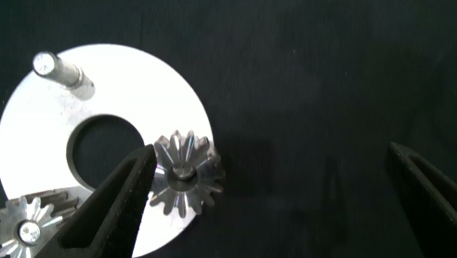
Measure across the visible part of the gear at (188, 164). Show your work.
Actual span ≈ 4.6 cm
Edge pixels: (184, 215), (191, 131)
Span in pixels = √((191 - 184)² + (215 - 131)²) = 84 px
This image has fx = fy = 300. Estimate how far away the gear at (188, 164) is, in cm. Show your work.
Distance = focal length × actual span / span in pixels = 300 × 4.6 / 84 = 16.4 cm
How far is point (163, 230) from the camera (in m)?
0.196
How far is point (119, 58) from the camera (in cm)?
19.1
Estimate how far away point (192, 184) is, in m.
0.159
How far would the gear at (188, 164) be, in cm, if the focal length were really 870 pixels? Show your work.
Distance = focal length × actual span / span in pixels = 870 × 4.6 / 84 = 47.6 cm
